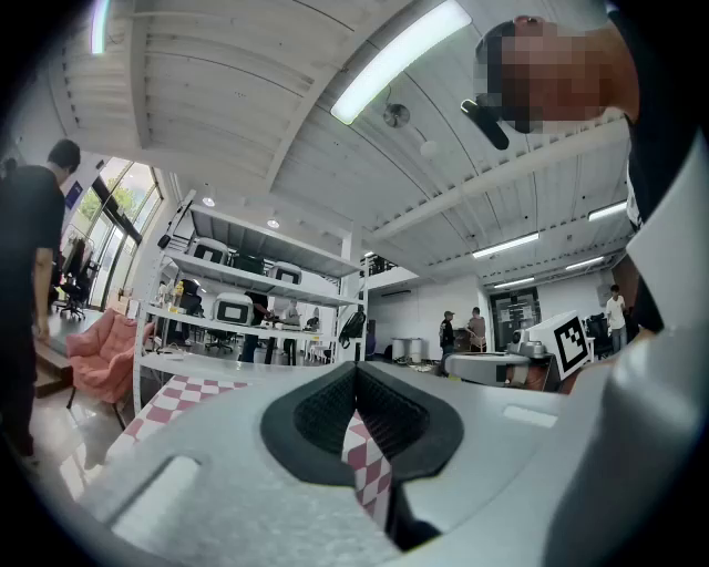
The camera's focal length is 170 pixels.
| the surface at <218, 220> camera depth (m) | 1.2 |
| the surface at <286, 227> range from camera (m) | 6.4 |
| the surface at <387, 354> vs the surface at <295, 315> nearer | surface at <295, 315> |
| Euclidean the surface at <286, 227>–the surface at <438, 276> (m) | 5.8 |
